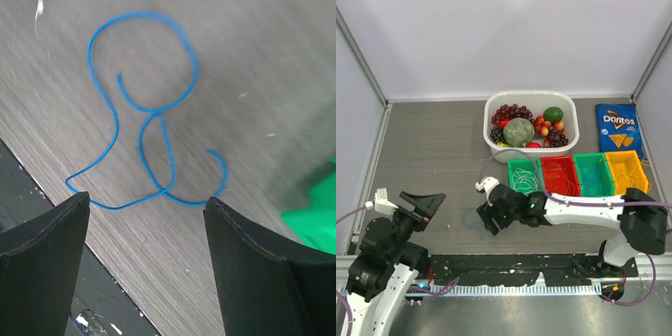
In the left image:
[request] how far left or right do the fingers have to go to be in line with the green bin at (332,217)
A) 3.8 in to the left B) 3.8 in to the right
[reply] B
